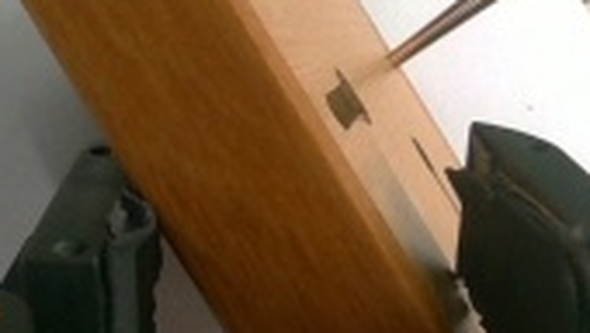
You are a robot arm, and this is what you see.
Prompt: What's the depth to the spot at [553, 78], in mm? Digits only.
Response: 365

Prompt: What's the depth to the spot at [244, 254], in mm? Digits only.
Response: 80

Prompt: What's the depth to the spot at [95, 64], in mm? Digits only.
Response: 78

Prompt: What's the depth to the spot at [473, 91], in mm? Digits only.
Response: 306

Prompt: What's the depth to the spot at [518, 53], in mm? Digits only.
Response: 349

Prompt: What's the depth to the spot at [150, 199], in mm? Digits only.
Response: 80

